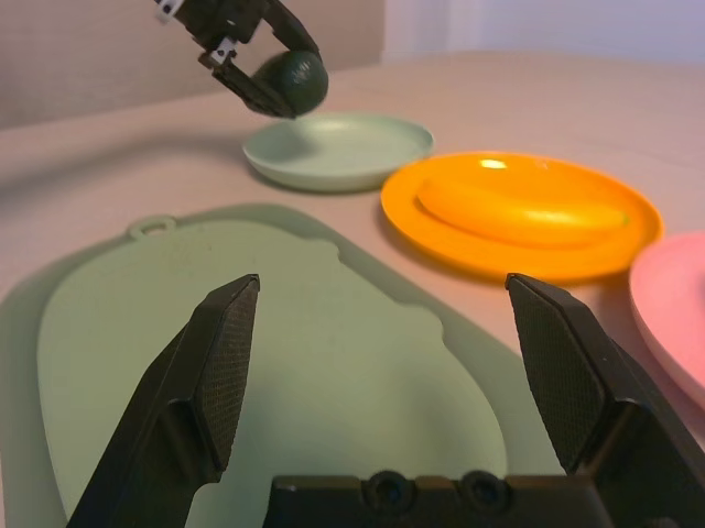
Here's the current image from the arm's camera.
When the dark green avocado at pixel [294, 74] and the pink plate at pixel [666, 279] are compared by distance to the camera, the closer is the pink plate.
